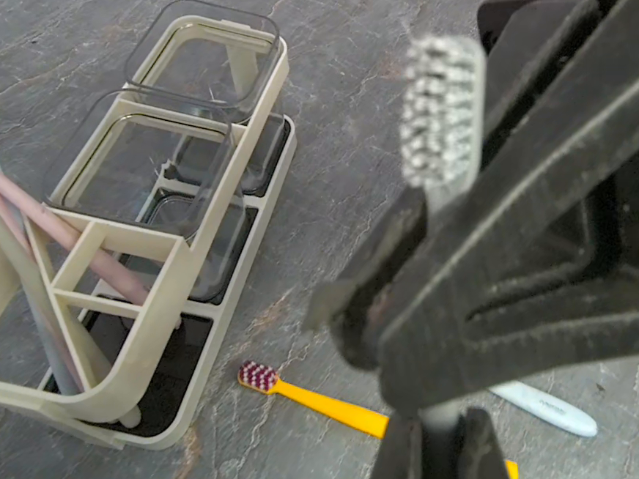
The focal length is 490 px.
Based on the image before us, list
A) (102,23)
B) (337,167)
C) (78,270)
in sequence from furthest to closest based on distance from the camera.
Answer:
(102,23), (337,167), (78,270)

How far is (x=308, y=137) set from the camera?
421mm

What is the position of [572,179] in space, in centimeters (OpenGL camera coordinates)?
(3.6, 0.8, -6.4)

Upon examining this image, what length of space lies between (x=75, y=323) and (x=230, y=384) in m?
0.115

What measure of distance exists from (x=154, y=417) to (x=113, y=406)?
0.084 metres

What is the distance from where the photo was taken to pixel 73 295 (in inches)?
9.64

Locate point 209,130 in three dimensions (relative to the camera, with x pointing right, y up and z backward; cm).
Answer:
(-6.2, 6.2, -30.7)

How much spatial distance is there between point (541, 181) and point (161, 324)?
0.214 m

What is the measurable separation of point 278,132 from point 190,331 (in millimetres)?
150

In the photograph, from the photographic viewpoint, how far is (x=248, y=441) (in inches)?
12.73

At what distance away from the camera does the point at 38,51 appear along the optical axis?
468 millimetres

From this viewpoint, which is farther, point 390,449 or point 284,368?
point 284,368

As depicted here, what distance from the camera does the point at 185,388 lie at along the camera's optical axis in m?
0.325

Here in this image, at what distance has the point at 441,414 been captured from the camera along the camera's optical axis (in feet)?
0.277

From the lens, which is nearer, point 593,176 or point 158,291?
point 593,176

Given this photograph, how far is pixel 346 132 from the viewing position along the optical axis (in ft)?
1.384

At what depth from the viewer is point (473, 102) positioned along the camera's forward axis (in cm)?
6.9

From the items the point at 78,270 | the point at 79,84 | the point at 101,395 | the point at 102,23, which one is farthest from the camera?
the point at 102,23

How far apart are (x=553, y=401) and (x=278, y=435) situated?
0.567ft

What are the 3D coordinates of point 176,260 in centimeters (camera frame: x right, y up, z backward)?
(-6.3, -0.7, -25.1)

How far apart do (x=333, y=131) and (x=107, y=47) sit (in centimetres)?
21.7

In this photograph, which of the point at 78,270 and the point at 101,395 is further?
the point at 78,270

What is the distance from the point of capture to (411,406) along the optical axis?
80mm
